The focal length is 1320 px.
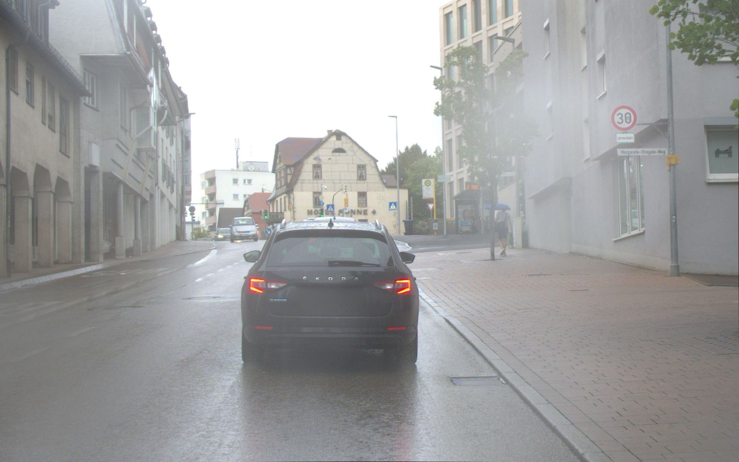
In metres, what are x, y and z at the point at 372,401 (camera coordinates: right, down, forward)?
(0.05, 1.58, 11.99)

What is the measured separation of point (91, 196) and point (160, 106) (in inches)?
349

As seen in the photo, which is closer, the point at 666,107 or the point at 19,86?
the point at 666,107

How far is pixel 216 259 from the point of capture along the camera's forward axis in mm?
12111

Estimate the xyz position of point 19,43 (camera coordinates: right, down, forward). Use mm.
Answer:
(-9683, -5062, 36700)

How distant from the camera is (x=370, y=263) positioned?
12215 millimetres

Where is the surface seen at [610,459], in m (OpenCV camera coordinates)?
(1.51, 1.44, 8.16)

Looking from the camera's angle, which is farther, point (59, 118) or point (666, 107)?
point (59, 118)

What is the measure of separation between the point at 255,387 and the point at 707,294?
13.8m

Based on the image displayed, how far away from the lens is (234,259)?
1208cm

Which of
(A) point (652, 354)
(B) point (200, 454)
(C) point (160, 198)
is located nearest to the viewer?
(B) point (200, 454)

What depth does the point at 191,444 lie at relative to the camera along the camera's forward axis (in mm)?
8792

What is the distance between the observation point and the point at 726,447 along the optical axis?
8.32 meters

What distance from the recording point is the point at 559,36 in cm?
4447

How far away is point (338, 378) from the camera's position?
12.3 meters

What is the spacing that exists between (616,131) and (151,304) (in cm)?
1614

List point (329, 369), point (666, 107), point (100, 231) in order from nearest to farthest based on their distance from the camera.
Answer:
1. point (329, 369)
2. point (666, 107)
3. point (100, 231)

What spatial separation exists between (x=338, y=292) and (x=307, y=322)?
1.31 feet

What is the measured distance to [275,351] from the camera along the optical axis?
12139 millimetres

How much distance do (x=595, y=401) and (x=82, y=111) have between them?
38.3 m

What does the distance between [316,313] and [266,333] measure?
0.50m

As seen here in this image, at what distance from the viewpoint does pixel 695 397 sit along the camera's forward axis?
1053 cm

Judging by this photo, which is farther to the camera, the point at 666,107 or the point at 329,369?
the point at 666,107
